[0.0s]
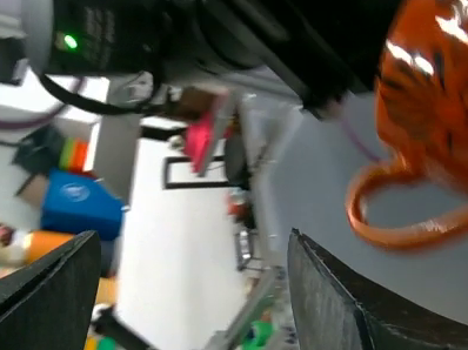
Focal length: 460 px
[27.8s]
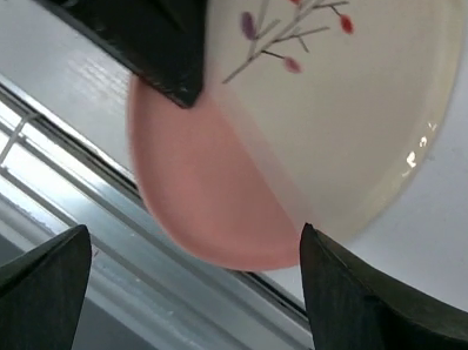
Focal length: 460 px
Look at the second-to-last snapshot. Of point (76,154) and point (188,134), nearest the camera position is point (188,134).
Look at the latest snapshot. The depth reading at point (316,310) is 12cm.
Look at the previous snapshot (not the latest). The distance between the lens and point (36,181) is 304cm.
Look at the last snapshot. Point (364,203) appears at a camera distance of 32cm.
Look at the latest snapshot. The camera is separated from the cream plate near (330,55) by 30cm.
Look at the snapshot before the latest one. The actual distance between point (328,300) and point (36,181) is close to 323cm.
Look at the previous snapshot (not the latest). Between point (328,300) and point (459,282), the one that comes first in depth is point (328,300).
